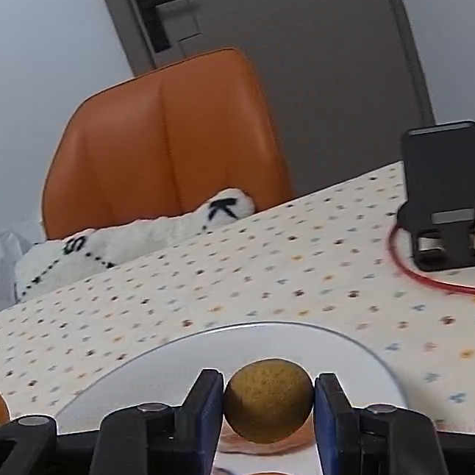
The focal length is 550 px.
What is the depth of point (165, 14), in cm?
156.0
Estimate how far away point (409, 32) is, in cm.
165.3
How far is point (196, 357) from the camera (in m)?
0.315
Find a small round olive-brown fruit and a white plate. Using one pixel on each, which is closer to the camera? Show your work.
Small round olive-brown fruit: at (265, 395), depth ≈ 12.8 cm
White plate: at (164, 372), depth ≈ 31.4 cm
Depths: 12.8 < 31.4
Answer: small round olive-brown fruit
